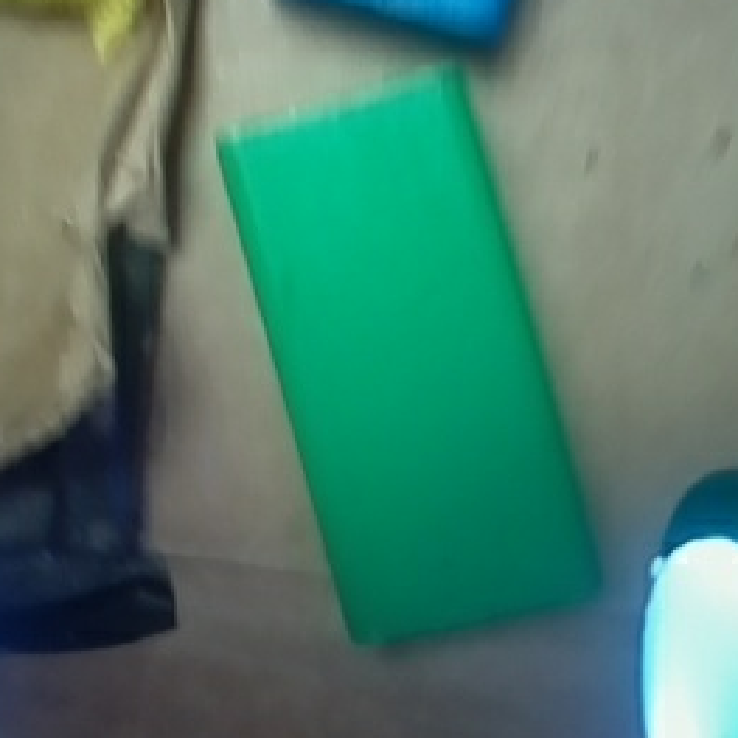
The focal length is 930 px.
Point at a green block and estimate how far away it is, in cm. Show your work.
Position in the image: (369, 211)
Endpoints: (339, 108), (481, 622)
Apparent size = sqrt((481 - 339)^2 + (622 - 108)^2) = 533 px
Actual size: about 6.0 cm
Depth = focal length * actual size / apparent size = 930 * 6.0 / 533 = 10.5 cm
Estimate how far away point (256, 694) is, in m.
0.12
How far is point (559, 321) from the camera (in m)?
0.11
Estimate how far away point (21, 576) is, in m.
0.12
